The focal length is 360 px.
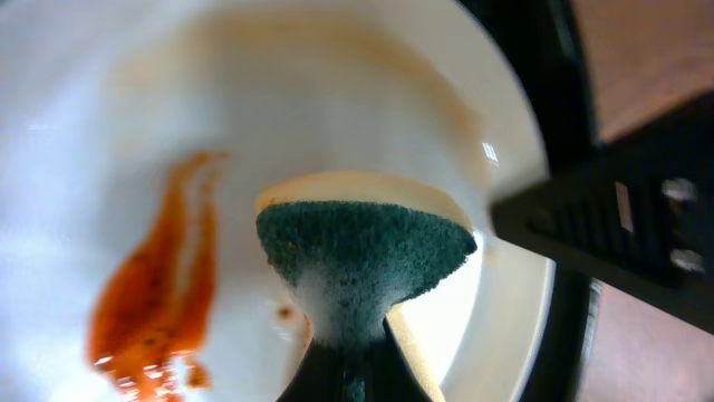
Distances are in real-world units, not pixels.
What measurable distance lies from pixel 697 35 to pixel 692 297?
25.6 centimetres

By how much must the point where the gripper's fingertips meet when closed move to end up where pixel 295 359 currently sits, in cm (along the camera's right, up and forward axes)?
(-2.0, -1.8, 2.3)

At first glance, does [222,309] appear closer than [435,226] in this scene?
No

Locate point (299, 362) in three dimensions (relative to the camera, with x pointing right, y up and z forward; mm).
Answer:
(-19, -53, 119)

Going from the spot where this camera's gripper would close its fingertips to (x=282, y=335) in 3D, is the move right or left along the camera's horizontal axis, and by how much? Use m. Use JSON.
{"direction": "left", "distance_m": 0.023}

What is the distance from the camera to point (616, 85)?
211 mm

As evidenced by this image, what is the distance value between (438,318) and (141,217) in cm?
11.4

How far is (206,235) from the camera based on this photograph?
0.332 feet

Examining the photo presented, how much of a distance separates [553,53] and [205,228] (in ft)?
0.526

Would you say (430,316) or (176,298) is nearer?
(176,298)

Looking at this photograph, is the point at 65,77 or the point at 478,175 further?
the point at 478,175

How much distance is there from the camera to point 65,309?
8.7 cm

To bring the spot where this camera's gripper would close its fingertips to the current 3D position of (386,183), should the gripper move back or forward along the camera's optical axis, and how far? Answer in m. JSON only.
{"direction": "forward", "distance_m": 0.033}

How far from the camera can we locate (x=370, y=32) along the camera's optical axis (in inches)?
4.65

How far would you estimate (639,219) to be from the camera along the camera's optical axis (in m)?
0.114

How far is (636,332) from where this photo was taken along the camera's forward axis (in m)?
0.250

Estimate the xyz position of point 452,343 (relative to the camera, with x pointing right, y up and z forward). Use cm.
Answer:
(4.0, -6.1, 15.4)

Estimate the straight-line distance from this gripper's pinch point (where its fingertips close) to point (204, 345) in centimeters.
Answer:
4.5

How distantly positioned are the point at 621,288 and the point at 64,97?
172mm

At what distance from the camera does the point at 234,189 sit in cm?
10.4

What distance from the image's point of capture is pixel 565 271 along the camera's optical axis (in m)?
0.180

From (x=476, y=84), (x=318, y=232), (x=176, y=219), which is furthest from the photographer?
(x=476, y=84)

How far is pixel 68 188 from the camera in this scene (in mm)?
85

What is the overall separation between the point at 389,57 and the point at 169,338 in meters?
0.110

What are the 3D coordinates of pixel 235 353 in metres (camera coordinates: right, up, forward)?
(-0.037, -0.046, 0.109)

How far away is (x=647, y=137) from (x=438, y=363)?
0.111m

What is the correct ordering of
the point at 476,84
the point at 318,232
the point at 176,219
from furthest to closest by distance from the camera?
1. the point at 476,84
2. the point at 176,219
3. the point at 318,232
